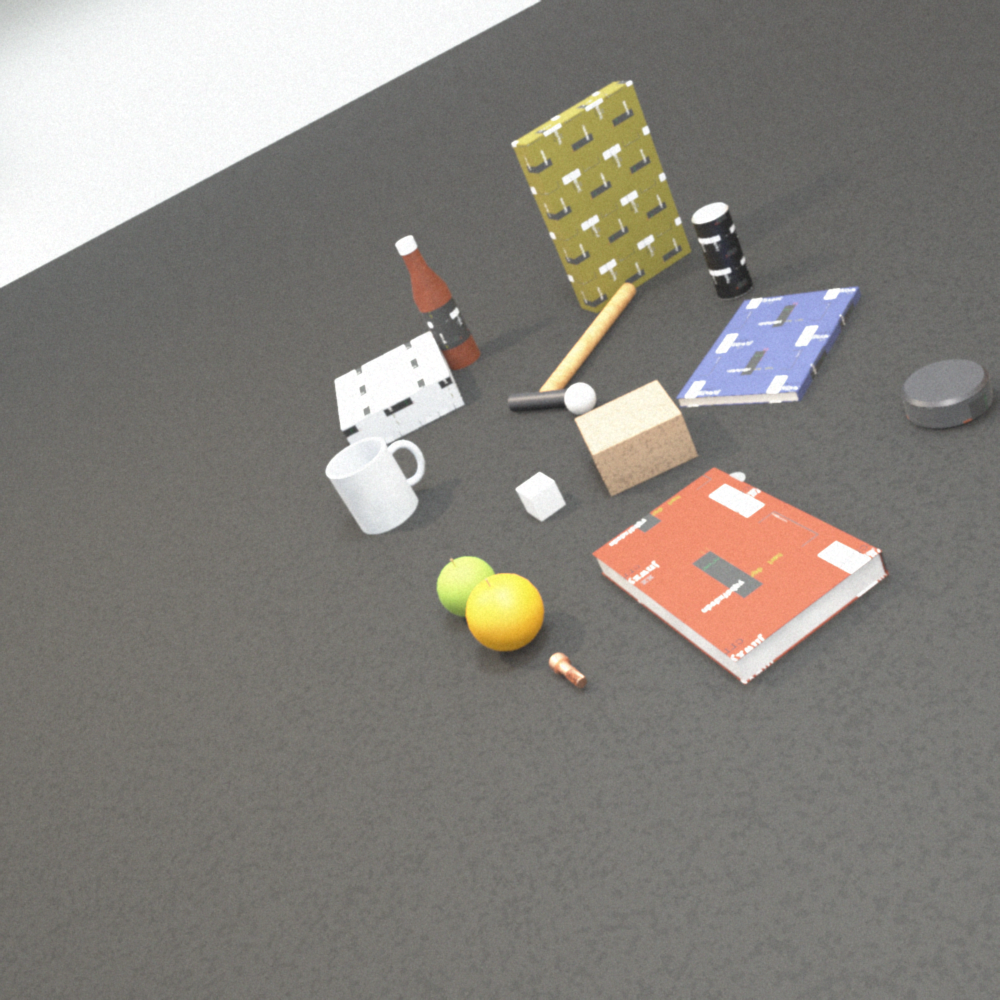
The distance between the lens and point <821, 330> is 1.25 m.
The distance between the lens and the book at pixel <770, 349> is 1.26 m.
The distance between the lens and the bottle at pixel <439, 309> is 1.63 m.
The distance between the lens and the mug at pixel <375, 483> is 1.31 m.
